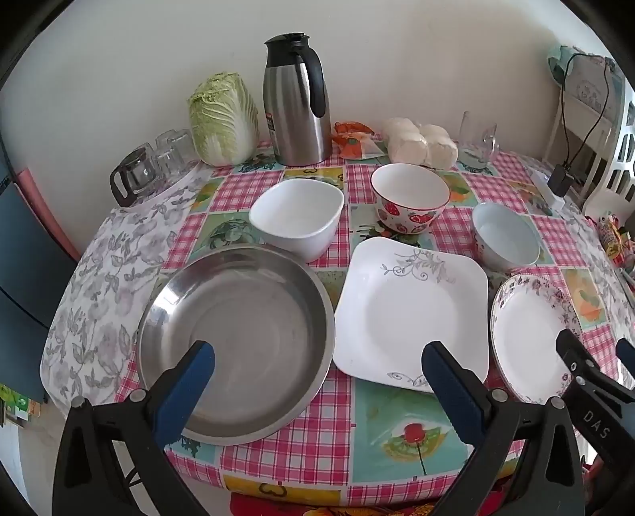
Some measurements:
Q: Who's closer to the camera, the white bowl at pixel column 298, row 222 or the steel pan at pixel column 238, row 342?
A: Should be the steel pan.
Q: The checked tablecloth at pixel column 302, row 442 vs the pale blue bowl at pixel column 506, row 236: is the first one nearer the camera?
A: yes
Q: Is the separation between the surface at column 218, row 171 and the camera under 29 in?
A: yes
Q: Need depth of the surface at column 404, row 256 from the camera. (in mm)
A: The camera is 286 mm from the surface at column 404, row 256.
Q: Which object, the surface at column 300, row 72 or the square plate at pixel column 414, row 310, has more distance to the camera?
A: That would be the surface at column 300, row 72.
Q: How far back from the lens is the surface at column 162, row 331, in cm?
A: I'd say 25.4 cm.
